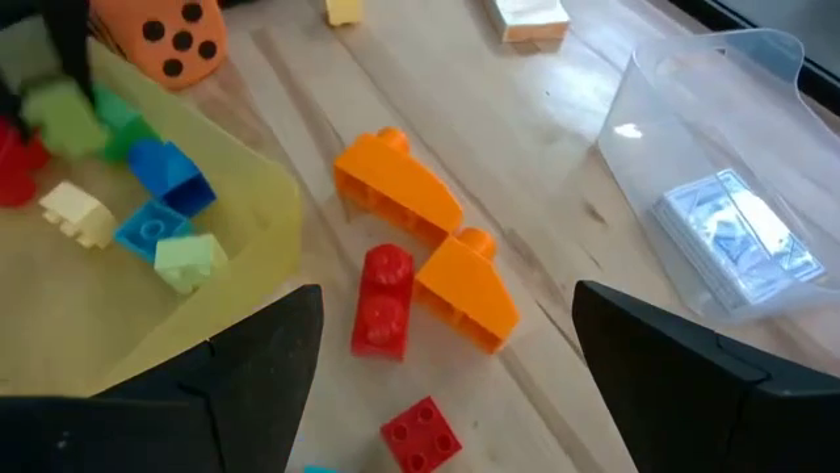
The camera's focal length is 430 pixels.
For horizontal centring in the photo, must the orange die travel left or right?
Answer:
right
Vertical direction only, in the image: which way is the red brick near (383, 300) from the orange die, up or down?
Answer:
down
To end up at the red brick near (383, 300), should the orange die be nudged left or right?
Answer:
right
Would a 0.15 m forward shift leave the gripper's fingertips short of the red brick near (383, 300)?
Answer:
No.
